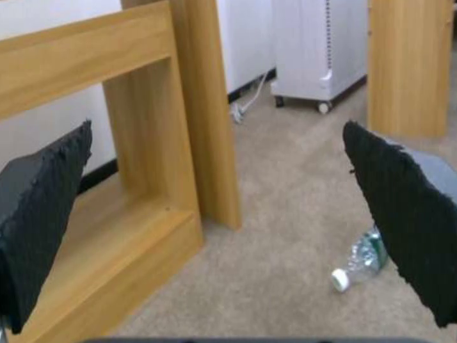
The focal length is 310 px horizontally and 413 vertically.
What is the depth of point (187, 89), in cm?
81.0
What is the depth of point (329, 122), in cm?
129.6
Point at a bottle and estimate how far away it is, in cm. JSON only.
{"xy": [363, 259], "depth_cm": 61.6}
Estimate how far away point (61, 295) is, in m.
0.627
